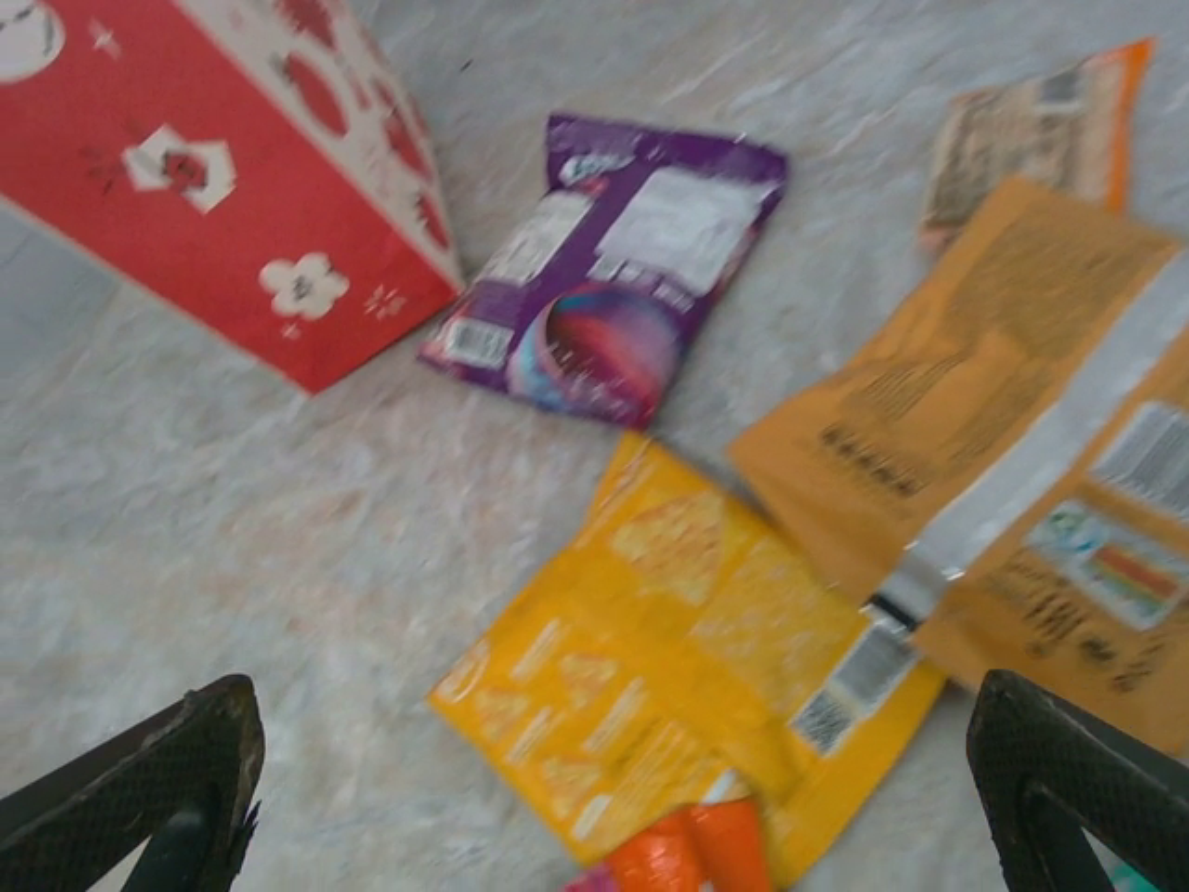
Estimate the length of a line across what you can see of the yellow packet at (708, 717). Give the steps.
True span ≈ 13.1 cm
Opposite edges: (530, 584), (848, 821)
Apparent span = √((848 − 530)² + (821 − 584)²) = 397 px
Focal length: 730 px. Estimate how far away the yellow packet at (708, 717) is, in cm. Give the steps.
Distance = focal length × true span / apparent span = 730 × 13.1 / 397 = 24.1 cm
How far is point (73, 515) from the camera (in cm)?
43.5
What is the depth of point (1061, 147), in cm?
29.3
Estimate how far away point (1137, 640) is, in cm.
19.4
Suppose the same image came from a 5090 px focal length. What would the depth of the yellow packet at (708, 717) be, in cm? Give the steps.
Distance = focal length × true span / apparent span = 5090 × 13.1 / 397 = 168.0 cm
